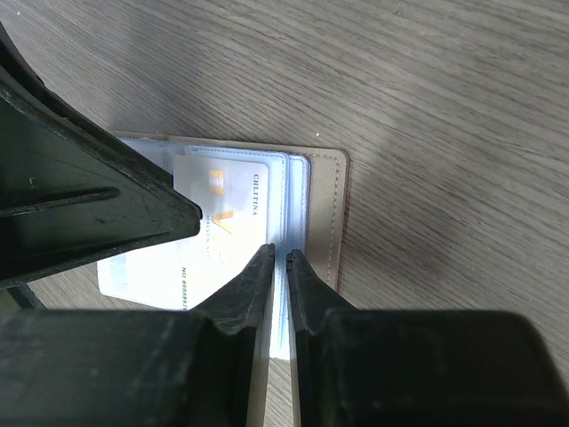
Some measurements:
Which of the point at x=440, y=249 and the point at x=514, y=29 is at the greater distance from the camera?

The point at x=440, y=249

Estimate the distance from the camera to the point at x=341, y=125.

Approx. 5.3 in

what depth is the point at x=228, y=287 at

Approx. 3.8 in

The point at x=504, y=242 closer than 10 in to the lens? True or false?

True

How far does the point at x=341, y=125 sit from the point at x=440, y=249?

Approx. 2.3 in

